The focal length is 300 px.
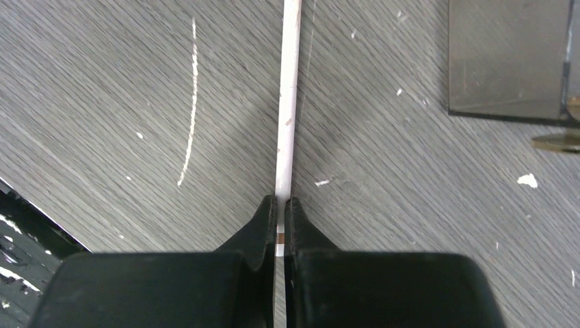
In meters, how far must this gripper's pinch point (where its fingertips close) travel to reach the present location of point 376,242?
0.06

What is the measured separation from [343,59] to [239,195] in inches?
3.29

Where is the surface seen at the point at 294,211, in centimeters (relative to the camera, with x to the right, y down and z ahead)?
(0.3, 1.8, 11.9)

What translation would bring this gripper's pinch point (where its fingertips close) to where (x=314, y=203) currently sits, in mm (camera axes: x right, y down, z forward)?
(17, 1, 3)

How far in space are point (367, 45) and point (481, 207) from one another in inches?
4.03

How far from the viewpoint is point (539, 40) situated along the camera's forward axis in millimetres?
137

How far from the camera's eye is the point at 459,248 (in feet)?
0.52

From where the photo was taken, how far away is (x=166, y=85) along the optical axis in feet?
0.46

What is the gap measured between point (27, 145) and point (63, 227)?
1.78 inches

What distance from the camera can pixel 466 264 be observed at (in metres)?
0.03

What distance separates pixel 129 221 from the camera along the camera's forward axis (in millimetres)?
154

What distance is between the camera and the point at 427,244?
15.8 centimetres

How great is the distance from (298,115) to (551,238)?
0.497 ft

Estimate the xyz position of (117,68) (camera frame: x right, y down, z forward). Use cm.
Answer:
(-8.0, -4.7, 13.9)

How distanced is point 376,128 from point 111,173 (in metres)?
0.14

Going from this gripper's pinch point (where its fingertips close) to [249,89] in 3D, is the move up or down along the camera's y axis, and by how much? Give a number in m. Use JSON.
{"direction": "up", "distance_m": 0.055}

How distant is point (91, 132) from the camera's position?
145 mm

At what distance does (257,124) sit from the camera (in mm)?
144

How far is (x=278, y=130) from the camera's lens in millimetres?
144

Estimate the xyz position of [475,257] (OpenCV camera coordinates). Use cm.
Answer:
(10.3, 4.9, 15.9)

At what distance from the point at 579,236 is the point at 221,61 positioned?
208 mm

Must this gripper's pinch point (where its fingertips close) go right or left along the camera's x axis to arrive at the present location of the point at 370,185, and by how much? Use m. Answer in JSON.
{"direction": "right", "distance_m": 0.046}
